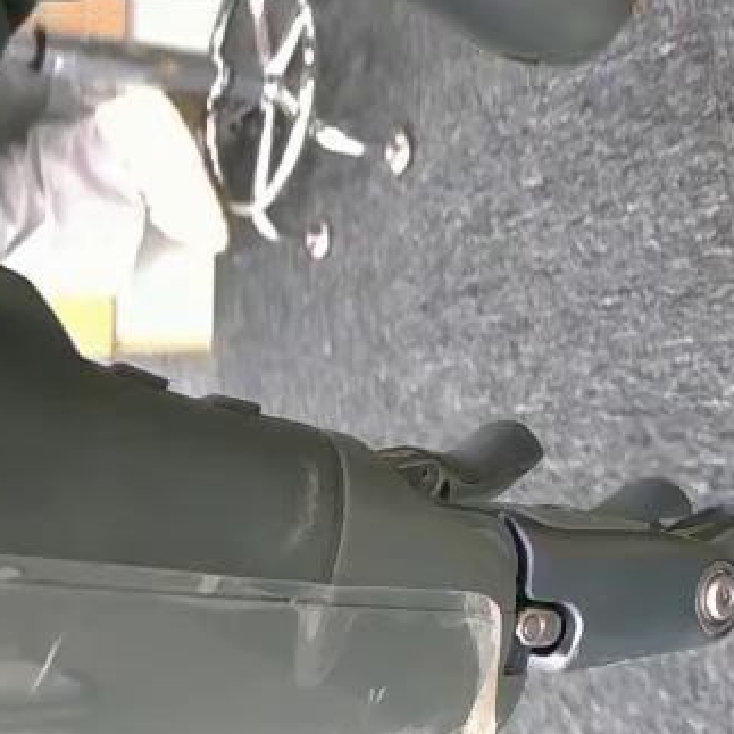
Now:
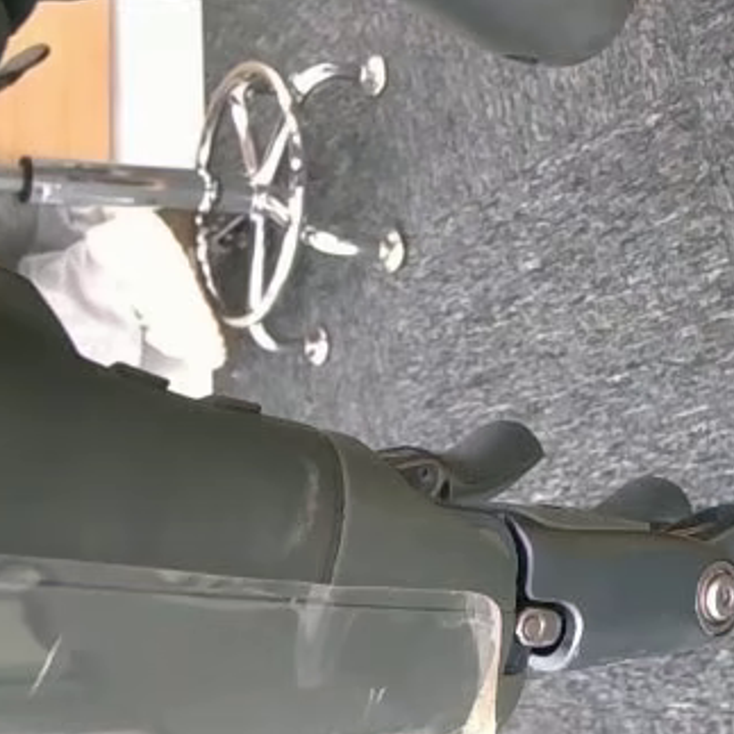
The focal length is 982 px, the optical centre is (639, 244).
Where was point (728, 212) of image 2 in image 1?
[731, 150]
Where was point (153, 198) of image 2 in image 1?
[165, 79]
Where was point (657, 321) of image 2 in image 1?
[652, 250]
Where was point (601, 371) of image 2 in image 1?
[592, 293]
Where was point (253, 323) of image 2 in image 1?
[256, 212]
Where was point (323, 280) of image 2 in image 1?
[328, 175]
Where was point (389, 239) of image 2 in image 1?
[396, 141]
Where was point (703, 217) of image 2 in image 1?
[706, 152]
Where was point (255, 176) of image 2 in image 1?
[268, 64]
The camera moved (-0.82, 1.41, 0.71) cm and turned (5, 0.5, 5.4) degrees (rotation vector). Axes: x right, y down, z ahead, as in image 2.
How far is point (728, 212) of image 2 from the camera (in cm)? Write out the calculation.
Match in image 1: (731, 150)
Lens distortion: small
Corrected for the turn = (731, 150) rotated by (-5, -0.5, -5.4) degrees = (717, 228)
Shift in y = 228 - 212 = 16 px
Pixels from centre = 228 - 244 = -16 px
Depth = (focal length × move down - pixels from centre × move ahead) / shift = (982 × 1.41 - (-16) × 0.71) / 16 = (1384.62 - (-11.36)) / 16 = 1395.98 / 16 = 87.2 cm
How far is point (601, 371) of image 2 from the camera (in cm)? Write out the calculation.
Match in image 1: (592, 293)
Lens distortion: small
Corrected for the turn = (592, 293) rotated by (-5, -0.5, -5.4) degrees = (592, 384)
Shift in y = 384 - 371 = 13 px
Pixels from centre = 384 - 244 = 140 px
Depth = (focal length × move down - pixels from centre × move ahead) / shift = (982 × 1.41 - 140 × 0.71) / 13 = (1384.62 - 99.4) / 13 = 1285.22 / 13 = 98.9 cm
